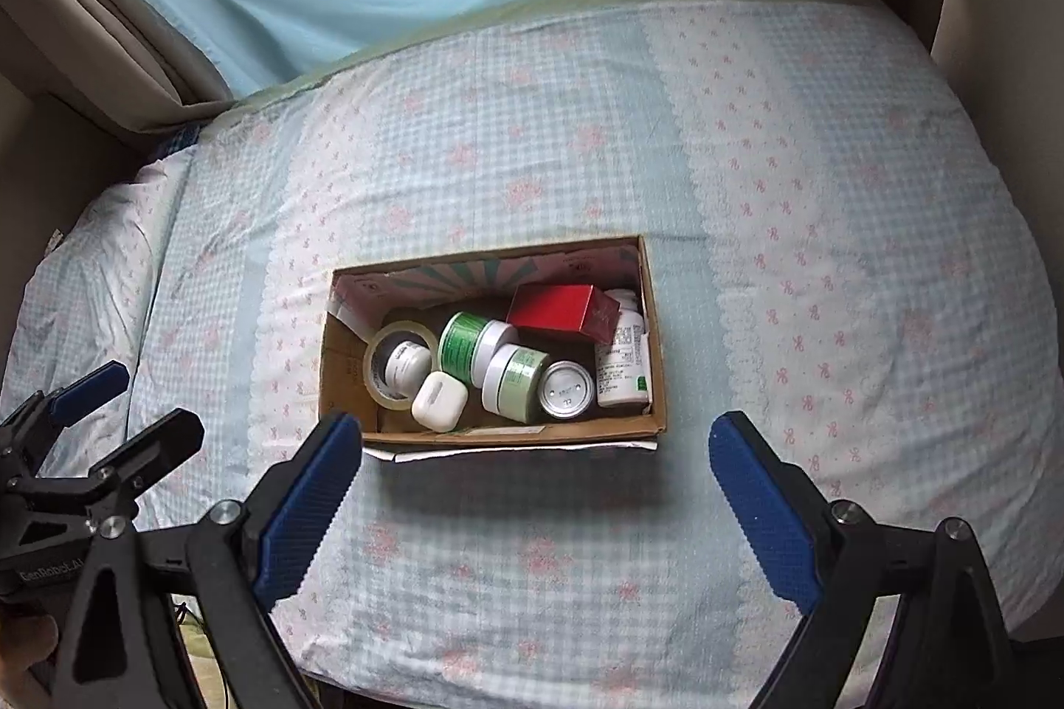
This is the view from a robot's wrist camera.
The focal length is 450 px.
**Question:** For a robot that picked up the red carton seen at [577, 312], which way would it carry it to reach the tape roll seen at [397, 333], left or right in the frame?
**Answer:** left

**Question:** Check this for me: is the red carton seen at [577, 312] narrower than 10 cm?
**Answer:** yes

